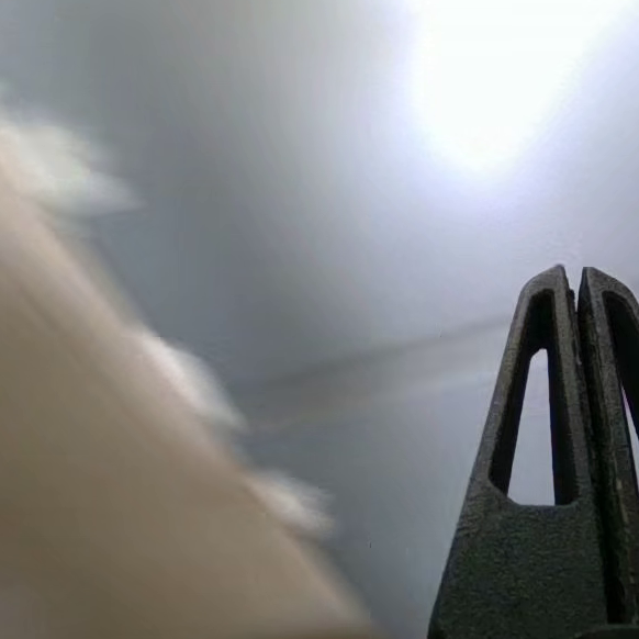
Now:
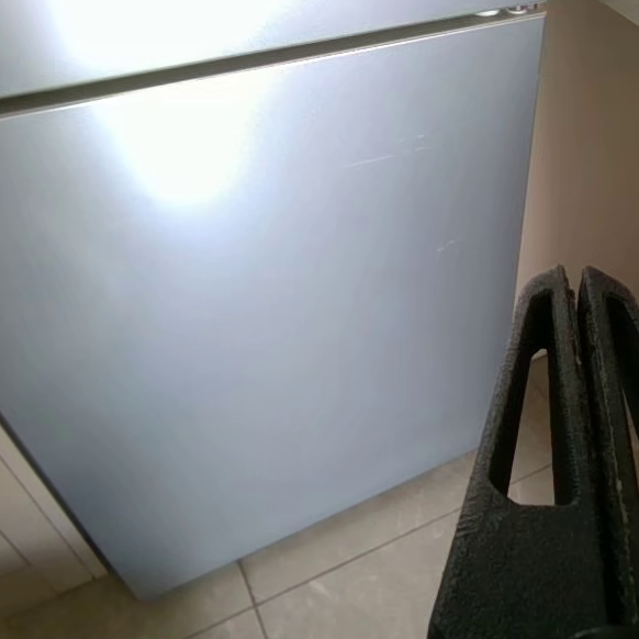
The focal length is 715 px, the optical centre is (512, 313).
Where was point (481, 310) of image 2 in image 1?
out of view
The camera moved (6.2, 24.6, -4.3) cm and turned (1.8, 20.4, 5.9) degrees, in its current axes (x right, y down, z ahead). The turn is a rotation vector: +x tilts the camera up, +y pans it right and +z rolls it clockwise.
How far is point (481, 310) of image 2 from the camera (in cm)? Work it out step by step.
In image 1: out of view, so can't triangulate
Depth ≈ 102.2 cm
